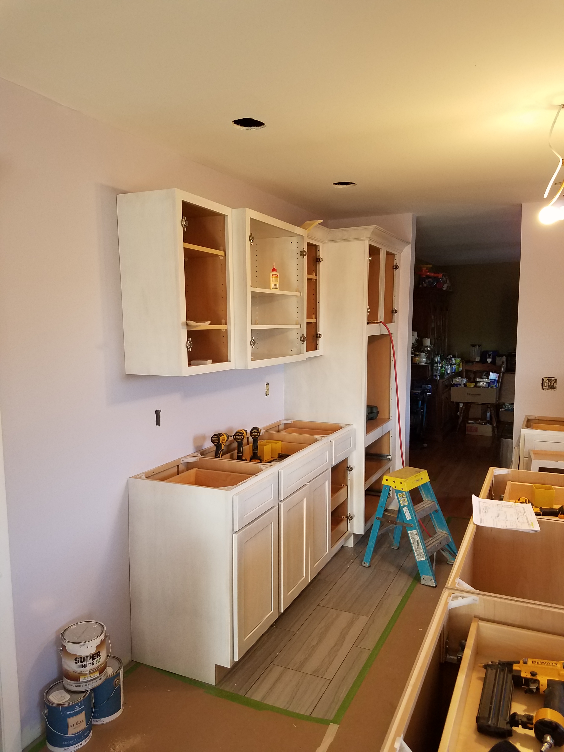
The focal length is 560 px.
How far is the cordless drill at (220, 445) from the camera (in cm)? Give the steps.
Endpoints: (224, 432), (215, 457)
True span ≈ 14.1 cm
Span in the image = sqrt((224 - 215)^2 + (457 - 432)^2) = 27 px
Distance = focal length * true span / span in the image = 560 * 14.1 / 27 = 292.4 cm
